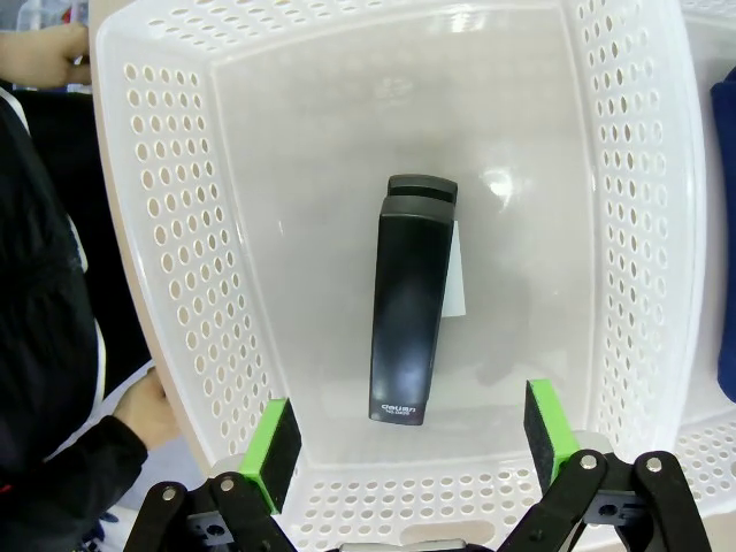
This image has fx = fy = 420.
Exceeds 1.7 inches in width: the small black stapler?
Options: No | Yes
=> No
Estimate the distance from the camera to the small black stapler.
Options: 13.5 inches | 27.7 inches | 6.6 inches
=> 6.6 inches
